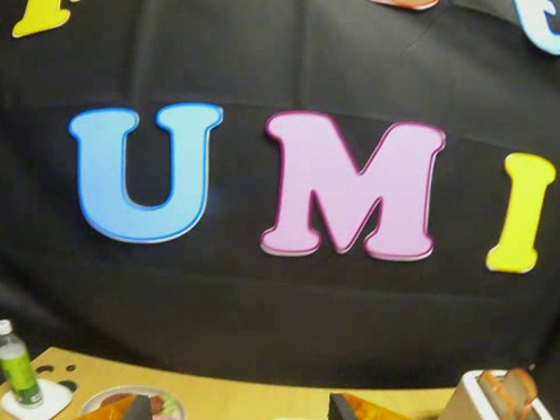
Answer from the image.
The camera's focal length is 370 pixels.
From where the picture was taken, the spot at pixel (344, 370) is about 78 cm away.
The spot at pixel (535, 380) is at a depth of 79 cm.
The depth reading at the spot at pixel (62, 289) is 78 cm.
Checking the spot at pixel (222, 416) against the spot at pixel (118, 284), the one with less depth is the spot at pixel (222, 416).
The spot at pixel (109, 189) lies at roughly 74 cm from the camera.
